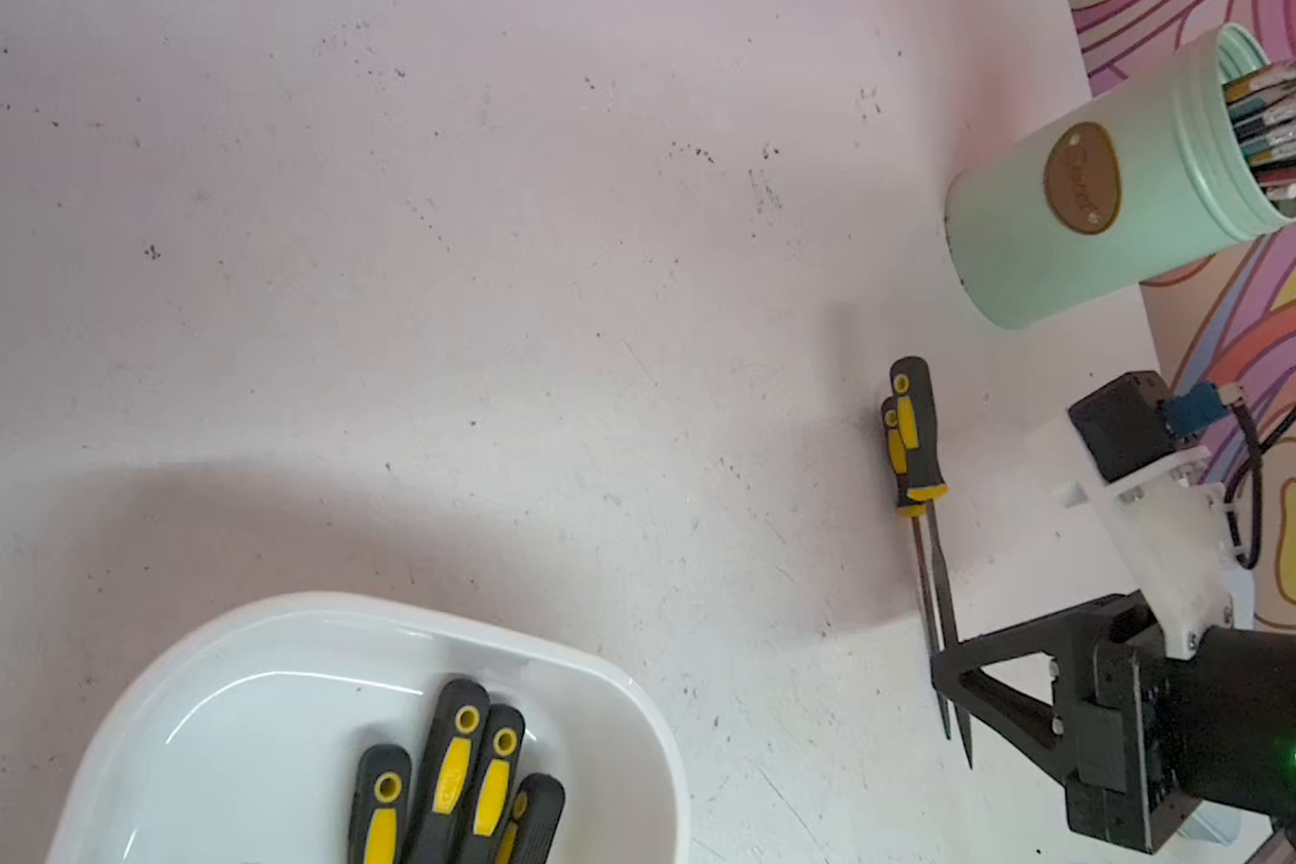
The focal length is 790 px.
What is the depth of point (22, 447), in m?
0.225
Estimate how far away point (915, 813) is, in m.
0.395
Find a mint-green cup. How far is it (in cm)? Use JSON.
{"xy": [1127, 192], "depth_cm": 42.0}
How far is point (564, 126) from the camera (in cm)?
35.3
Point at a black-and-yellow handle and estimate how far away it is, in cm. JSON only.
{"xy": [381, 777], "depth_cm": 24.7}
